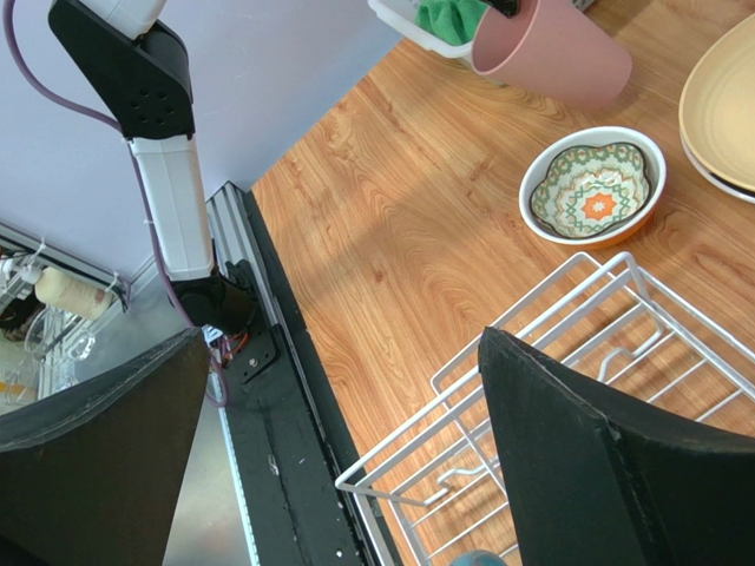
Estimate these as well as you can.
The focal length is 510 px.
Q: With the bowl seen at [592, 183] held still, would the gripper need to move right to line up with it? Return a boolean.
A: true
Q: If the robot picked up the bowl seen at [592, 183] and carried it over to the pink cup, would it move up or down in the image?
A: up
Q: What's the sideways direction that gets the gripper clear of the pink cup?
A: left
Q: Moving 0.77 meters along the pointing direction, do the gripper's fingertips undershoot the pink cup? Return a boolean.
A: false
